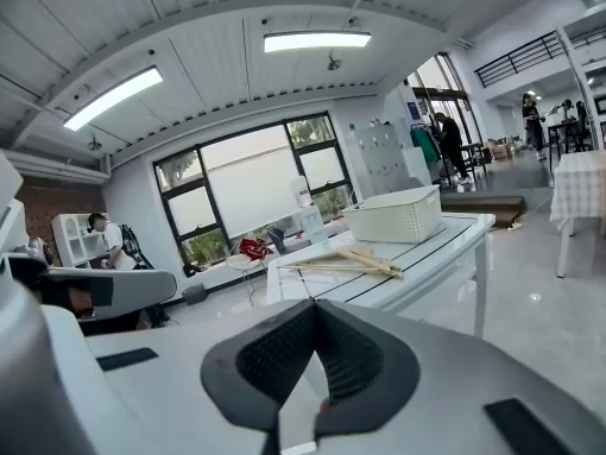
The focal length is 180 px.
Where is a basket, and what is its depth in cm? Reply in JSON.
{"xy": [405, 216], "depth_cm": 54.3}
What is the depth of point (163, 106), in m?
1.86
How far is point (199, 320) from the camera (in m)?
1.95
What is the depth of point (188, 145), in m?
2.76
